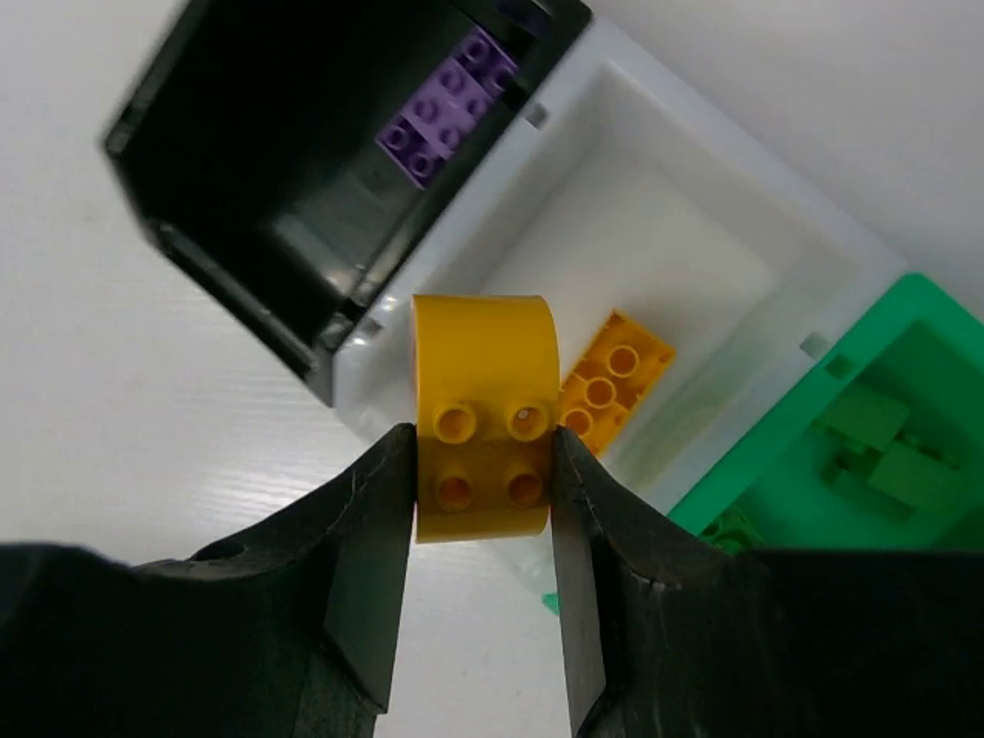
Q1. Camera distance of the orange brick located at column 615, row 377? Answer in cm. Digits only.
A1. 24.9

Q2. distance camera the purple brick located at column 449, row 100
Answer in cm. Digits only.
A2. 24.9

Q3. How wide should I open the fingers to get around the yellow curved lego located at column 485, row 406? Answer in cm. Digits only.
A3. 3.2

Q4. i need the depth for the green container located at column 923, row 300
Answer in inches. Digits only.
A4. 6.9

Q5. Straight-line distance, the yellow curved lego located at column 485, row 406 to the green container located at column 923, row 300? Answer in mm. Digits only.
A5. 136

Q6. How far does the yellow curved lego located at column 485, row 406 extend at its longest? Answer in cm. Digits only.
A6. 5.7

